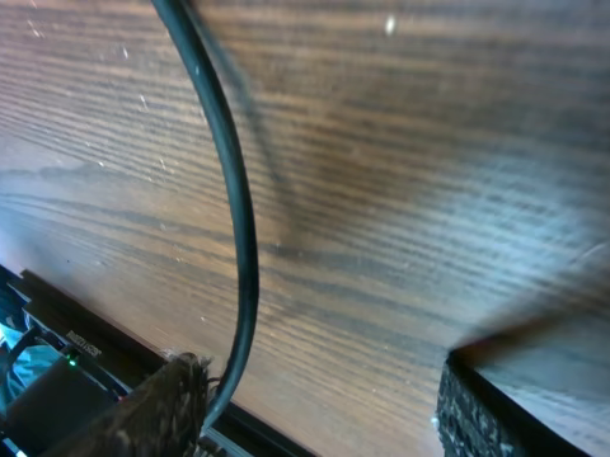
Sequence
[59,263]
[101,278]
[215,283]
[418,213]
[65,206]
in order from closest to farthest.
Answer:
[418,213], [215,283], [65,206], [101,278], [59,263]

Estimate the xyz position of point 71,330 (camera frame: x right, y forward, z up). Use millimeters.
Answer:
(-189, 344, -83)

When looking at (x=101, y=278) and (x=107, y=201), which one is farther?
(x=101, y=278)

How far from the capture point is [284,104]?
73mm

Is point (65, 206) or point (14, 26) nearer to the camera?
point (14, 26)

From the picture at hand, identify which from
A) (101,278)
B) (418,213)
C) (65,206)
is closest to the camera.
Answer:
(418,213)

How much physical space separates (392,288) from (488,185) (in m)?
0.038

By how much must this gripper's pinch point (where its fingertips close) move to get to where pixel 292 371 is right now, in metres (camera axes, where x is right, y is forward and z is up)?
(-0.010, 0.075, -0.024)

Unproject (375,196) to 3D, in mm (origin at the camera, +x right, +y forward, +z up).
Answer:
(13, 75, 6)

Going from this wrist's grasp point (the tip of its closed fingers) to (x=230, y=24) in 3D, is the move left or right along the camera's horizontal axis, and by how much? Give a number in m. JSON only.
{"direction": "left", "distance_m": 0.017}

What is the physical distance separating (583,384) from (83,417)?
0.350 metres

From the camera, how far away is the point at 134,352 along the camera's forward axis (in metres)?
0.325

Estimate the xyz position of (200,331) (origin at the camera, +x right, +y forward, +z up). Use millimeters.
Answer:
(-53, 213, -53)

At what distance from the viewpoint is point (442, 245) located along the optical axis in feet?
0.240

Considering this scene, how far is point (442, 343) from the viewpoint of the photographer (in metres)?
0.094

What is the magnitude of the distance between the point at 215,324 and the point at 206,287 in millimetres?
34

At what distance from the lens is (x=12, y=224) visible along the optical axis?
327 mm

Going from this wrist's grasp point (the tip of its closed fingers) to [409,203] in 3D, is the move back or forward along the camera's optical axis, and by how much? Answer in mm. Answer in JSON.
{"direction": "back", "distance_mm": 23}

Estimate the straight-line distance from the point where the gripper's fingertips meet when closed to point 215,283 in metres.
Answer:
0.071

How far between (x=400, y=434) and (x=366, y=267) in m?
0.091

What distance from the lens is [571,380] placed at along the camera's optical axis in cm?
7.7

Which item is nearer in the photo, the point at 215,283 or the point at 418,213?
the point at 418,213

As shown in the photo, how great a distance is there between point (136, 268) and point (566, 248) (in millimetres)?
189

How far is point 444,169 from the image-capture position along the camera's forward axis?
62 mm

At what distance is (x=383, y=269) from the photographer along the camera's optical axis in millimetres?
89

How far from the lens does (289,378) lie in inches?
7.08
